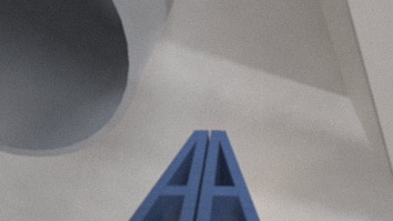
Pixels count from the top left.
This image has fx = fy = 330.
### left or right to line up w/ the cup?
left

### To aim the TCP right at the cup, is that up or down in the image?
up

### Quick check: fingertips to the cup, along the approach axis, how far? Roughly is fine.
8cm

